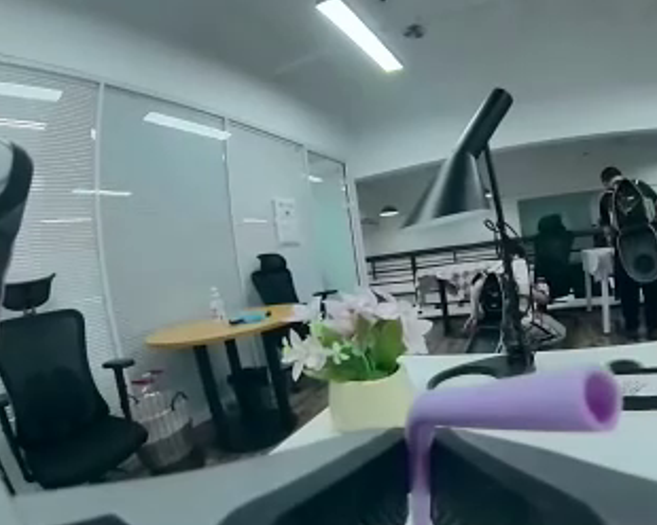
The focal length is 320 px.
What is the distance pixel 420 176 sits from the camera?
15.600 ft

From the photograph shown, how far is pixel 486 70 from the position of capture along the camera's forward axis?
3392 millimetres

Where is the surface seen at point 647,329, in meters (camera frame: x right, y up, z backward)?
(2.548, -0.544, -1.720)

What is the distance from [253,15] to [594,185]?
5.409m

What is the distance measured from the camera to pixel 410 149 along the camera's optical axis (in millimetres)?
4073

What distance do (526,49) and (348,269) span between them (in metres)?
3.663

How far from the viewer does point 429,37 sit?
3.294m

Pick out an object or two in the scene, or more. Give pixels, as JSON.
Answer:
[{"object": "purple straw", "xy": [516, 403]}]

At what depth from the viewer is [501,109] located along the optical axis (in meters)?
0.479

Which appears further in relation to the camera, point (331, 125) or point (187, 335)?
point (331, 125)

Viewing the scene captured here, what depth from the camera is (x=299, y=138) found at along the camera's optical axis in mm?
3711

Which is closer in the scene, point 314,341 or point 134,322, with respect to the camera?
point 314,341

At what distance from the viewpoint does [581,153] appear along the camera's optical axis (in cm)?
410.7

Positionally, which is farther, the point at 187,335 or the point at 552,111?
the point at 552,111

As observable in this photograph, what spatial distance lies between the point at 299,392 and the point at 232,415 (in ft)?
1.755

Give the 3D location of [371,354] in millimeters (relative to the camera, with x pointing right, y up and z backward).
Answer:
(55, -126, -424)

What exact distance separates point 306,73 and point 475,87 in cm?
215.0

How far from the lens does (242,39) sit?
3079 millimetres
